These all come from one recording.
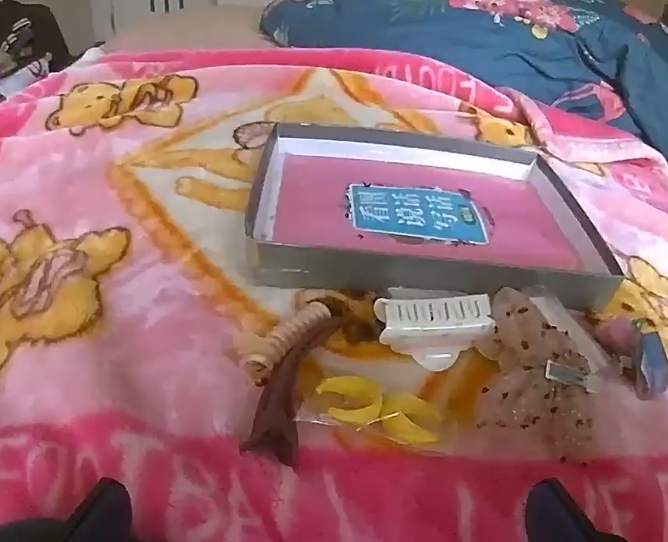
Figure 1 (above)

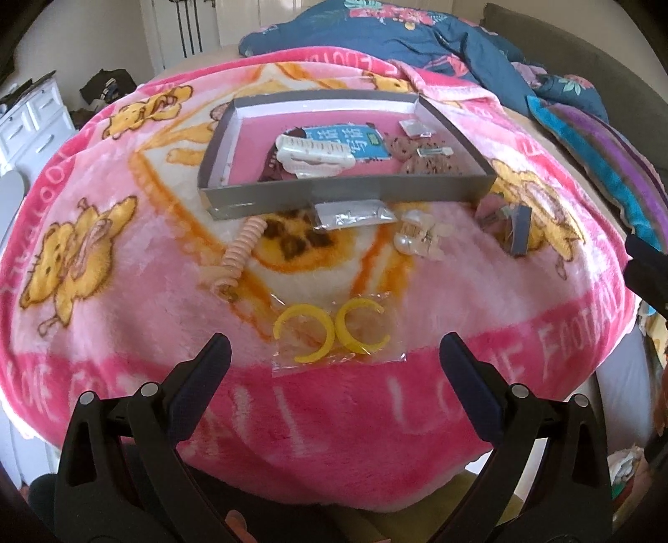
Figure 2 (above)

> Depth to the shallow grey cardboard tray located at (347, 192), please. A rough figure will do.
about 22 centimeters
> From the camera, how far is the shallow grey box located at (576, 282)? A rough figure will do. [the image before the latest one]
about 35 centimeters
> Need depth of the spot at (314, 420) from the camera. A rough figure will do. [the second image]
about 13 centimeters
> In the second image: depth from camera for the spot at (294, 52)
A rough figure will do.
about 45 centimeters
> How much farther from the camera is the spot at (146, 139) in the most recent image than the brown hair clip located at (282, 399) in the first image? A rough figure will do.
7 centimeters
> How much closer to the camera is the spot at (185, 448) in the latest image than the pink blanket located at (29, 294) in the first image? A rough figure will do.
20 centimeters
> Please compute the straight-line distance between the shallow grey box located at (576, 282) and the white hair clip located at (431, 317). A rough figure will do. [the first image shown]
about 15 centimeters
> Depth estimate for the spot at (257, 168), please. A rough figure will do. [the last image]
about 26 centimeters
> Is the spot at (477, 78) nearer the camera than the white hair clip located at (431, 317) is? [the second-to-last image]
no
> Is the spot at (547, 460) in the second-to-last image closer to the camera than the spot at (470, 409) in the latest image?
no
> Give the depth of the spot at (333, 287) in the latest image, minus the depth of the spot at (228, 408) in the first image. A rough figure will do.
-7 centimeters
